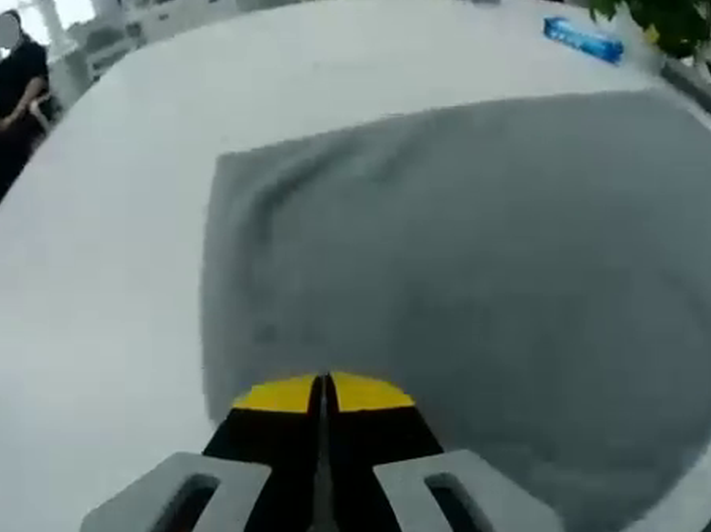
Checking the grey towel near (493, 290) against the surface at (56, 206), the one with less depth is the grey towel near (493, 290).
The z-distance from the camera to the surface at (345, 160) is 24 centimetres.
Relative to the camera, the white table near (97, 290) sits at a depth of 18 centimetres.
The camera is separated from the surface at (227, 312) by 17 centimetres.
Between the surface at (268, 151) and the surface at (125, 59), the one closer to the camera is the surface at (268, 151).
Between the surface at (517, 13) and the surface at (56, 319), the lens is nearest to the surface at (56, 319).
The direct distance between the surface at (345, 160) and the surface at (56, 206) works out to 30 centimetres.
